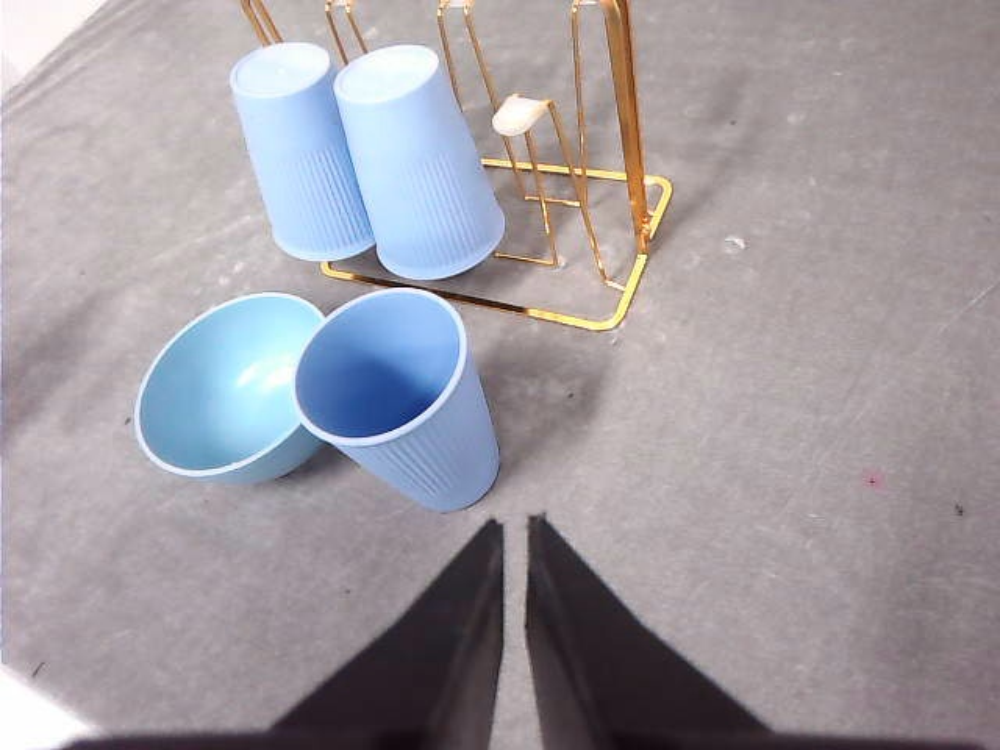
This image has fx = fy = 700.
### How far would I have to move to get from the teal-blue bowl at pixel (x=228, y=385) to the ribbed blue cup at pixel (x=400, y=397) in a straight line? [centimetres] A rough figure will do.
14 centimetres

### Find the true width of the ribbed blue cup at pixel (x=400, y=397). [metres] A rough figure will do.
0.08 metres

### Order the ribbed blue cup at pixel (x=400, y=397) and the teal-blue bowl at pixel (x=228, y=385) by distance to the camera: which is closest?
the ribbed blue cup

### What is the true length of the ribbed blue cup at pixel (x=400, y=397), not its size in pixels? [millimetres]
109 millimetres

